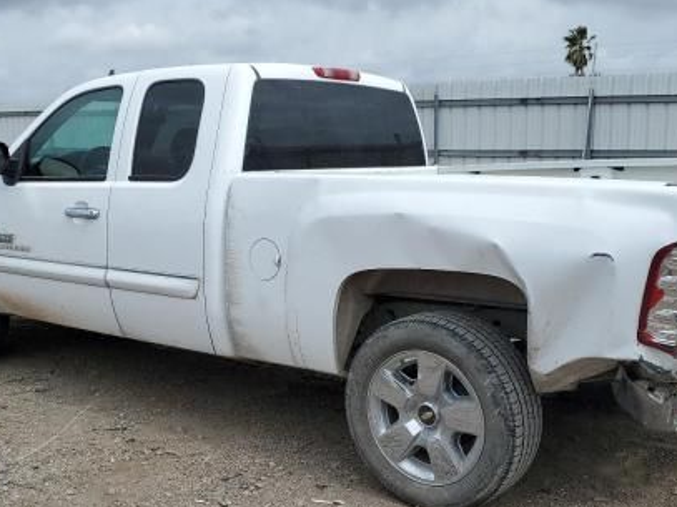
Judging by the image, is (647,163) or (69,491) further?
(647,163)

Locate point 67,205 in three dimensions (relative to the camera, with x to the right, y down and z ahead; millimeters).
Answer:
(-1510, -267, 5127)

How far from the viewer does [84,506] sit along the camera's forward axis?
3.89 m

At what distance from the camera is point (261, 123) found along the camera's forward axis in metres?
4.60

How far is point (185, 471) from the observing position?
428cm

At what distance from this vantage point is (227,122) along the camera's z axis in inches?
177

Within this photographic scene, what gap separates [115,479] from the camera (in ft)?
13.7

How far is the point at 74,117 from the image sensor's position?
17.6ft

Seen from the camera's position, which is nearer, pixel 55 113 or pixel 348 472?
pixel 348 472

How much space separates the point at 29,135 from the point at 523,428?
354cm

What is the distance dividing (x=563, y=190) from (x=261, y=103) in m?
1.85

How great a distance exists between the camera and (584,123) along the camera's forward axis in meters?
15.7

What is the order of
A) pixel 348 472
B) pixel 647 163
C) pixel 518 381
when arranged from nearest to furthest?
pixel 518 381
pixel 348 472
pixel 647 163

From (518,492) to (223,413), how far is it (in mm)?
1859

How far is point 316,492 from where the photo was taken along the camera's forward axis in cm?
401

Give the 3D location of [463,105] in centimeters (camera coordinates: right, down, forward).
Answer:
(231, -273, 1698)

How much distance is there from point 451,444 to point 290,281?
1.02 metres

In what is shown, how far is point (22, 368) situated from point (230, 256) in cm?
257

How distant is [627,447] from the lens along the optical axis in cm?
454

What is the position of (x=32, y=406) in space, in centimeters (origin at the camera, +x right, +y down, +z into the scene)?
(-179, 90, 532)

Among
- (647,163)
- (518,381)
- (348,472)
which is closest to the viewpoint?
(518,381)

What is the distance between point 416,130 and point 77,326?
94.5 inches

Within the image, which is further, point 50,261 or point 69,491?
point 50,261
